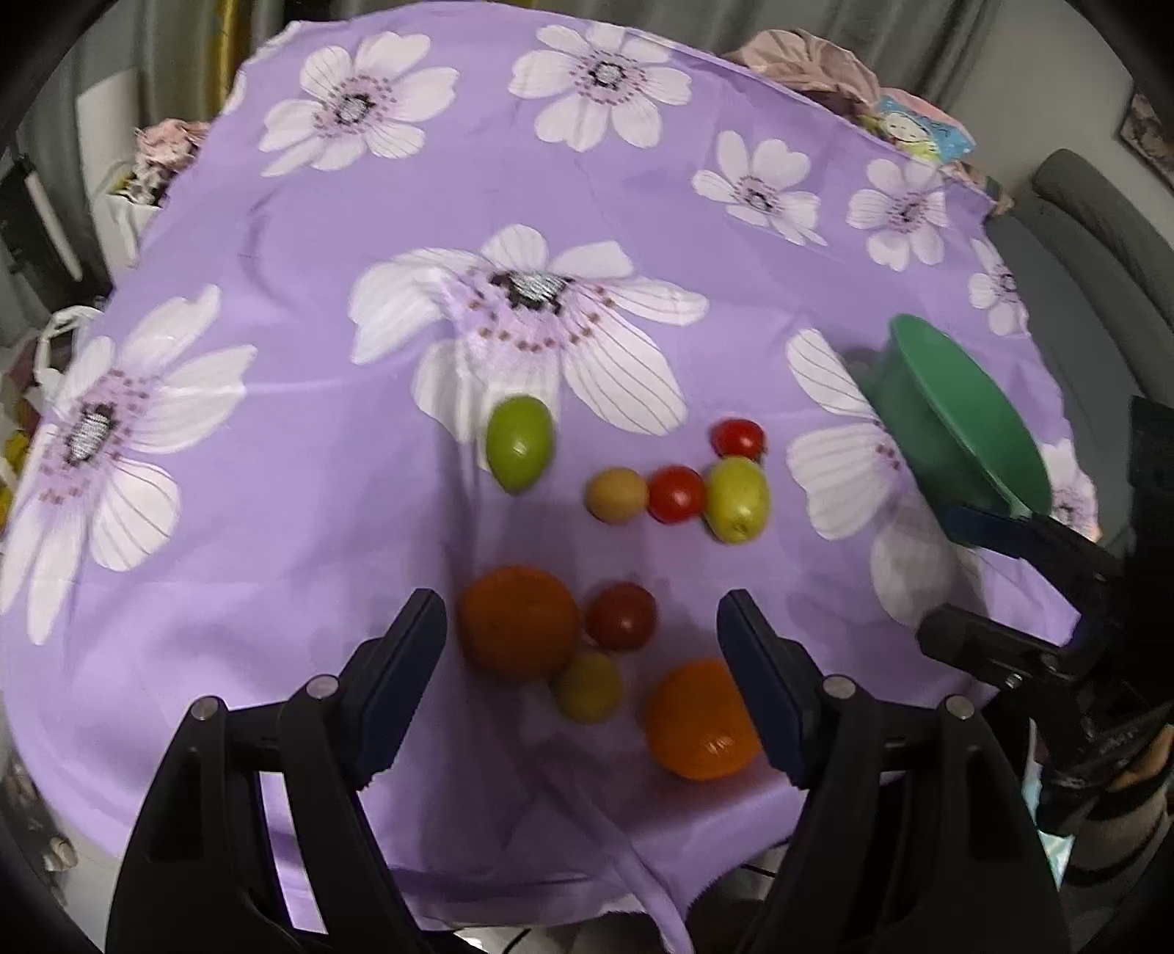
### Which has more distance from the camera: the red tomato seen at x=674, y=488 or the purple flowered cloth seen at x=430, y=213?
the purple flowered cloth

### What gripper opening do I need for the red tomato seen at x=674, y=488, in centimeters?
approximately 2.6 cm

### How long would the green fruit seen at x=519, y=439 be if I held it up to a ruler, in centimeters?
approximately 4.3 cm

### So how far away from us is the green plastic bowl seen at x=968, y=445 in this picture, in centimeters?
approximately 19.1 cm

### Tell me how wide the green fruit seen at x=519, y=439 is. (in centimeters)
approximately 3.0 cm

